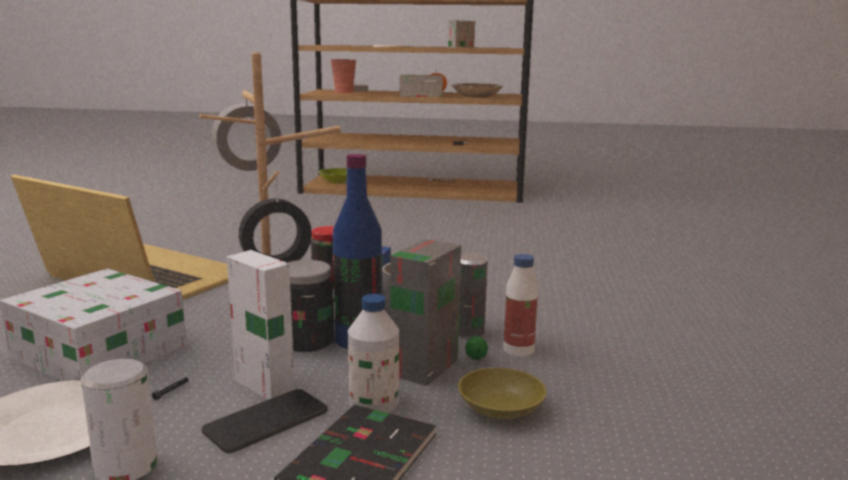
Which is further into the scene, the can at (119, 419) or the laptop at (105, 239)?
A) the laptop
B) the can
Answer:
A) the laptop
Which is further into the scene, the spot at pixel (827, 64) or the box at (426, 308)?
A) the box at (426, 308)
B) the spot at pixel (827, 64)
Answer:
B) the spot at pixel (827, 64)
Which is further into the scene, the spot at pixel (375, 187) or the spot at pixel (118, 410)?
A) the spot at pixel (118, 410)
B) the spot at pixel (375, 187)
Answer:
B) the spot at pixel (375, 187)
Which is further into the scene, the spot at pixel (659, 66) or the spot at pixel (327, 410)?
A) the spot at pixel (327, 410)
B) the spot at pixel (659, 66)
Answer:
B) the spot at pixel (659, 66)
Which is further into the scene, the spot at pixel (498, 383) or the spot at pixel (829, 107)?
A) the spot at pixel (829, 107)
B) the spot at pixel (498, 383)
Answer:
A) the spot at pixel (829, 107)
